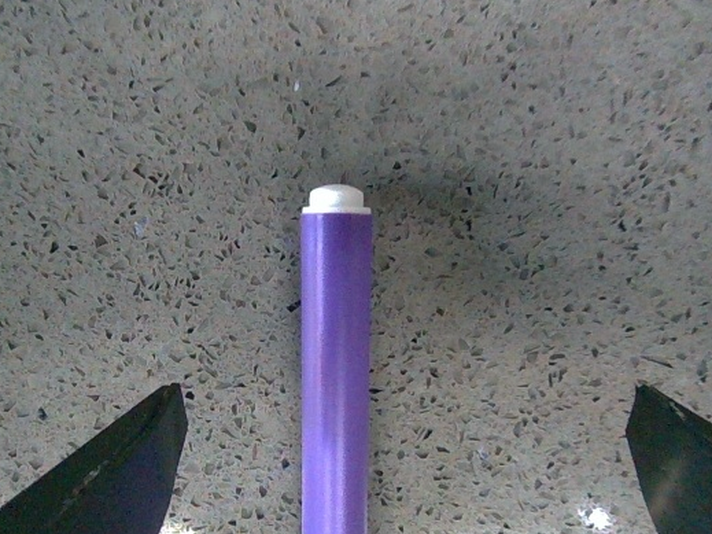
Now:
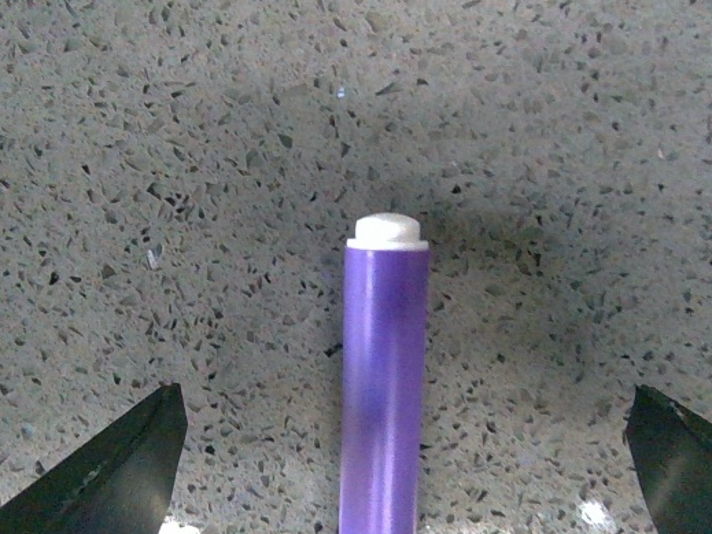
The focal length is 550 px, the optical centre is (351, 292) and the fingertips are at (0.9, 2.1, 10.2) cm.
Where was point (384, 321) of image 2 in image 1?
[334, 282]
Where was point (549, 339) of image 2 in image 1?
[481, 295]
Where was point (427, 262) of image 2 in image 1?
[371, 227]
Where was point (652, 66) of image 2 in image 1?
[561, 58]
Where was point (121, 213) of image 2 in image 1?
[111, 190]
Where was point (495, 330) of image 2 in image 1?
[435, 286]
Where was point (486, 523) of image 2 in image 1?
[432, 458]
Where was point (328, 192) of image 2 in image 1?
[287, 170]
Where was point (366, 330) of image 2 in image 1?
[319, 290]
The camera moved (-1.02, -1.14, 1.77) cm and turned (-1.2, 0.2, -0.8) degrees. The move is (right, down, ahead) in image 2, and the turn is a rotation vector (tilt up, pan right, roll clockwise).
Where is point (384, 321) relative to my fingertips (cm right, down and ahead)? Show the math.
Match in image 1: (334, 282)
Lens distortion: small
Without the rotation = (334, 282) rotated by (1.2, -0.2, 0.8) degrees = (332, 270)
Parallax in x = 332 − 384 = -52 px
Pixels from centre = 332 − 351 = -19 px
Depth = (focal length × move right − pixels from centre × move ahead) / parallax = (550 × (-1.02) − (-19) × 1.77) / (-52) = (-561 − (-33.63)) / (-52) = -527.37 / (-52) = 10.1 cm
Right of the camera = (x − centre x) × depth / focal length = (384 − 351) × 10.1 / 550 = 0.6 cm
Down from the camera = (y − centre y) × depth / focal length = (321 − 292) × 10.1 / 550 = 0.5 cm
Offset = (right, down, depth) − fingertips = (0.6, 0.5, 10.1) − (0.9, 2.1, 10.2) = (-0.3, -1.6, -0.1) cm
Between the fingers? maybe
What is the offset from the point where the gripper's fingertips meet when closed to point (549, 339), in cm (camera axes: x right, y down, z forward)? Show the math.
Match in image 1: (481, 295)
Lens distortion: small
Without the rotation = (481, 295) rotated by (1.2, -0.2, 0.8) degrees = (479, 285)
Parallax in x = 479 − 549 = -70 px
Pixels from centre = 479 − 351 = 128 px
Depth = (focal length × move right − pixels from centre × move ahead) / parallax = (550 × (-1.02) − 128 × 1.77) / (-70) = (-561 − 226.56) / (-70) = -787.56 / (-70) = 11.3 cm
Right of the camera = (x − centre x) × depth / focal length = (549 − 351) × 11.3 / 550 = 4.1 cm
Down from the camera = (y − centre y) × depth / focal length = (339 − 292) × 11.3 / 550 = 1.0 cm
Offset = (right, down, depth) − fingertips = (4.1, 1.0, 11.3) − (0.9, 2.1, 10.2) = (3.2, -1.1, 1.1) cm
Between the fingers? no
